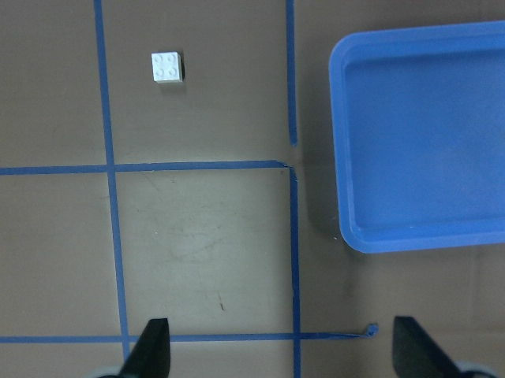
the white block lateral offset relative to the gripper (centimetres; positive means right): -12.2
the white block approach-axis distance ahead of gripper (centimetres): 31.2
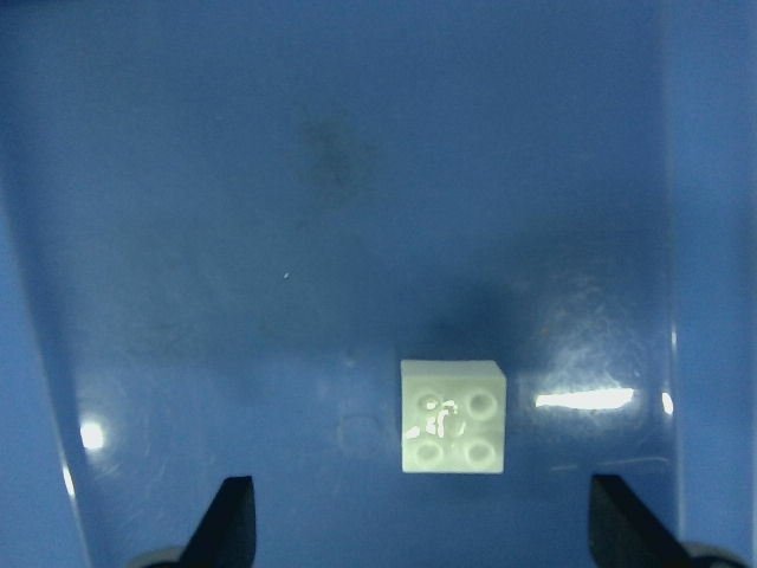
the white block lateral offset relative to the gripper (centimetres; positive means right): +1.0
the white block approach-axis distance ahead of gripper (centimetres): 1.2
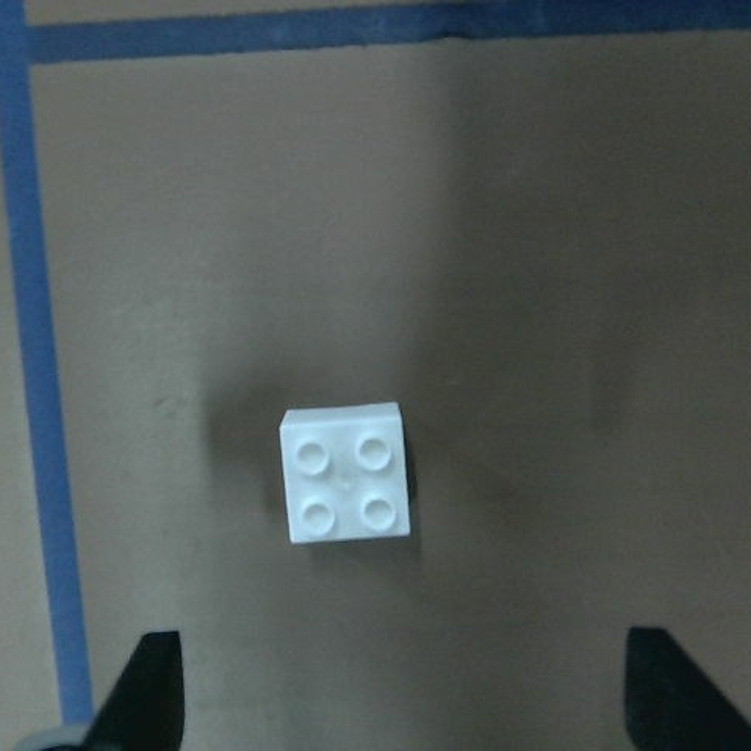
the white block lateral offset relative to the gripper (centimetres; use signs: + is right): -1.5
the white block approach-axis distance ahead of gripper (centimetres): 3.7
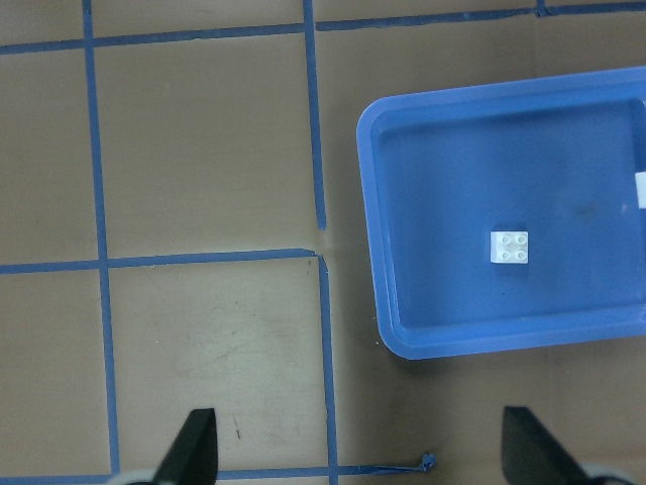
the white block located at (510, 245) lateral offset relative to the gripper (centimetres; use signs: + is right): +17.5
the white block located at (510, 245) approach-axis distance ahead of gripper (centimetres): 32.7
